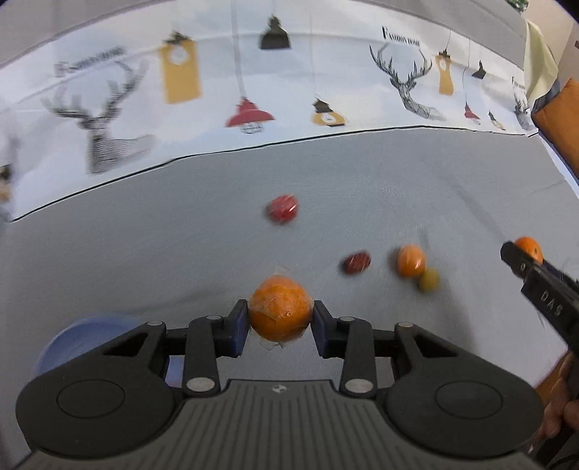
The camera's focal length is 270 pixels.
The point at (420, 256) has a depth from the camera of 27 centimetres.
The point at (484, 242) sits 32 centimetres from the camera.
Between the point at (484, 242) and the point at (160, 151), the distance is 51 centimetres.
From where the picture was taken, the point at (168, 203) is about 31 centimetres away.
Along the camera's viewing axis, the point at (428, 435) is 4 centimetres out.
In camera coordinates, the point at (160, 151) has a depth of 36 centimetres.
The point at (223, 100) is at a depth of 40 centimetres.
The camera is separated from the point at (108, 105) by 33 centimetres.
